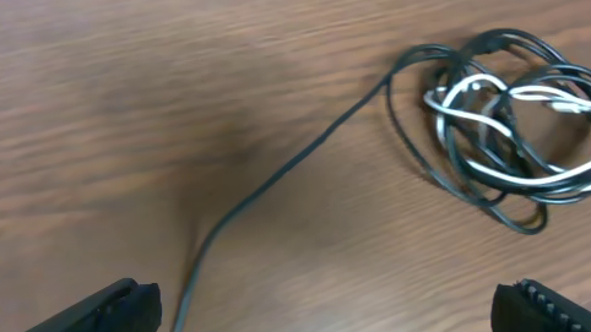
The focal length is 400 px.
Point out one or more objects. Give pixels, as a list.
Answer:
- shorter white cable (547, 97)

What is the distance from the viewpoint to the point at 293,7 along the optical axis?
1.094ft

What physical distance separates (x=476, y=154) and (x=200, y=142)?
0.205 m

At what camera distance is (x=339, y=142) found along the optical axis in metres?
0.292

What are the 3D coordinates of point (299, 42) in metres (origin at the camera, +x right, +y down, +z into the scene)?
(0.004, -0.100, 0.322)

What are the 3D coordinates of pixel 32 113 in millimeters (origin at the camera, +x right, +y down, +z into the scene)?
(-181, -37, 289)

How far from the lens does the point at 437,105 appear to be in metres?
0.268

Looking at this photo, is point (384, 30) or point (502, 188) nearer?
point (502, 188)

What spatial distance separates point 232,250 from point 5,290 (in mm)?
132

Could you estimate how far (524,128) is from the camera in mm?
304

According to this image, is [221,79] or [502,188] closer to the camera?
[502,188]

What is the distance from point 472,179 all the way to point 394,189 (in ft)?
0.192

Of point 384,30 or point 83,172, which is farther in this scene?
point 384,30

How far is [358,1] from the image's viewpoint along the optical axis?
0.340 meters

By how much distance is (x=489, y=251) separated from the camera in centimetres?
26.8

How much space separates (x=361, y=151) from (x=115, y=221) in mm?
171

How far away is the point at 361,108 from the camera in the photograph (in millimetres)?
303

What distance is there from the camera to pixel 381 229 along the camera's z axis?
271 mm
